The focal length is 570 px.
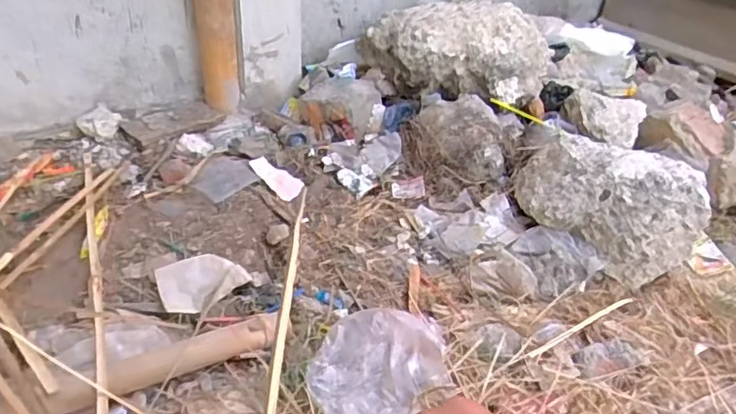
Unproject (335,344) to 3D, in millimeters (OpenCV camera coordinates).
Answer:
(-47, 202, 843)

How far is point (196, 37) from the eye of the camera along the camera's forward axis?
133.6cm

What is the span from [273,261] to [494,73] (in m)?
0.675

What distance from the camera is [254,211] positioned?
1.164 meters

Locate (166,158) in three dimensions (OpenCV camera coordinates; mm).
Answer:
(-436, -106, 1247)

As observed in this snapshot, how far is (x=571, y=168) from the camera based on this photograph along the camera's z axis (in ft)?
3.602

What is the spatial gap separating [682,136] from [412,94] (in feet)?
2.059

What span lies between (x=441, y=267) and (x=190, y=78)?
76.7cm

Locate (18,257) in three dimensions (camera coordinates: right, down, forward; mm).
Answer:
(-583, 84, 972)

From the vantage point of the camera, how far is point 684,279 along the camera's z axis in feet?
3.618

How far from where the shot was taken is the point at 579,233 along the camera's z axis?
1085 mm

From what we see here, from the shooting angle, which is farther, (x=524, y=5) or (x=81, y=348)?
(x=524, y=5)

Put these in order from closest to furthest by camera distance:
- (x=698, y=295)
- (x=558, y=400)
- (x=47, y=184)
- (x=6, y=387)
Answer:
(x=6, y=387) < (x=558, y=400) < (x=698, y=295) < (x=47, y=184)

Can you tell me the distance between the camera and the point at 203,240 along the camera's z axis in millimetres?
1113

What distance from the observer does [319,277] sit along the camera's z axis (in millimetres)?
1013

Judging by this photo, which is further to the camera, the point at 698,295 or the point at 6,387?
the point at 698,295

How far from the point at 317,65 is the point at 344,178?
0.391 meters

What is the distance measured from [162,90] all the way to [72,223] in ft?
1.413

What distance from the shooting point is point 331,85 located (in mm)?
1450

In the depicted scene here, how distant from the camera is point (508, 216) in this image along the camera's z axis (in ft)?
3.884

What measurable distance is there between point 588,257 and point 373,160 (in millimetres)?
523

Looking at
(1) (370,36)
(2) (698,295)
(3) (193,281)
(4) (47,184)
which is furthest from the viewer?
(1) (370,36)

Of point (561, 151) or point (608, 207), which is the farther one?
point (561, 151)
